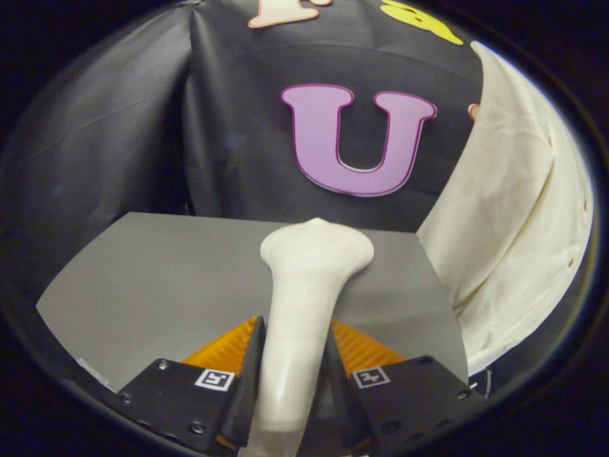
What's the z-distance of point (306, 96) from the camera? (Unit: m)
0.376 m from the camera.
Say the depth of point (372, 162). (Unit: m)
0.453 m from the camera.
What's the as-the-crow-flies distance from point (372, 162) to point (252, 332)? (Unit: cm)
About 46.7 cm apart.
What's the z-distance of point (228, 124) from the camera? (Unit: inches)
17.3 in, roughly.
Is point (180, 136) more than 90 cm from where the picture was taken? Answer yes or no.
No
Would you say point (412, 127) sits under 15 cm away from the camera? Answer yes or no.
No
